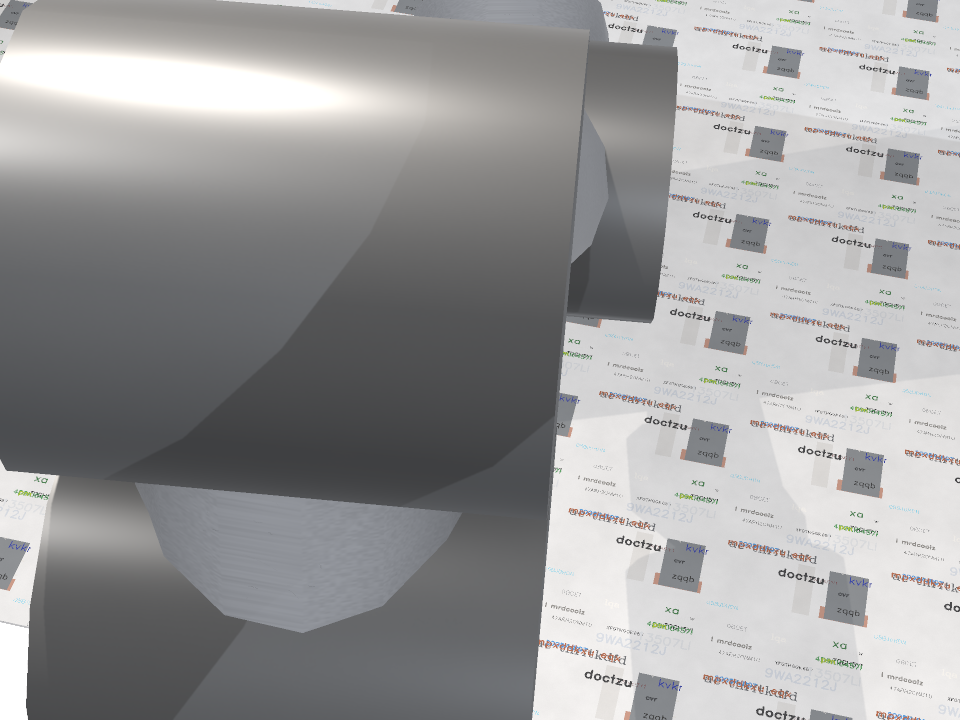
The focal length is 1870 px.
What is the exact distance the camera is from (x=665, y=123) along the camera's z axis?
0.647m

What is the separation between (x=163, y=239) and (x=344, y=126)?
0.129 feet

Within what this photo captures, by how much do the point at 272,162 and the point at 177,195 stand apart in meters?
0.018

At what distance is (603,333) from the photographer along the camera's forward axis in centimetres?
190.4

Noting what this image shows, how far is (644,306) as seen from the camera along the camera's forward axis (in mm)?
674

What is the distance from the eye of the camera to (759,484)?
1.776 metres

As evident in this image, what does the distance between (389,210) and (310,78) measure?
3.3cm

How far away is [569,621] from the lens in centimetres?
166.7

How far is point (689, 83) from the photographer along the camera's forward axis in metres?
2.175

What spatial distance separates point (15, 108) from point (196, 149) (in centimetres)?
3.5

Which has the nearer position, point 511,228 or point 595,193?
point 511,228

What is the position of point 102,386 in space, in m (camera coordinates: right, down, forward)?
(-0.071, 0.005, 0.354)

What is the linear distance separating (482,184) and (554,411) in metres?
0.044

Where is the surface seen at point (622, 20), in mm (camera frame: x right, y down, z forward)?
(171, -408, 2252)

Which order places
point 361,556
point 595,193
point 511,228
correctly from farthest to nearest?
point 595,193, point 361,556, point 511,228

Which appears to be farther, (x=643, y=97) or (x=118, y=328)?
(x=643, y=97)

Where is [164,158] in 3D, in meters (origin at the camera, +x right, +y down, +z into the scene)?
(-0.058, -0.037, 0.346)

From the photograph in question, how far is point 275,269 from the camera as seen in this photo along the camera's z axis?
1.125 feet

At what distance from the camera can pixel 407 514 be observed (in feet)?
1.297

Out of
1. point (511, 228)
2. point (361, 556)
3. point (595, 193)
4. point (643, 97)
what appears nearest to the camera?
point (511, 228)

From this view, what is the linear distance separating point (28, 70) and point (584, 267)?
329mm

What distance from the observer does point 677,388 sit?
185.6 centimetres
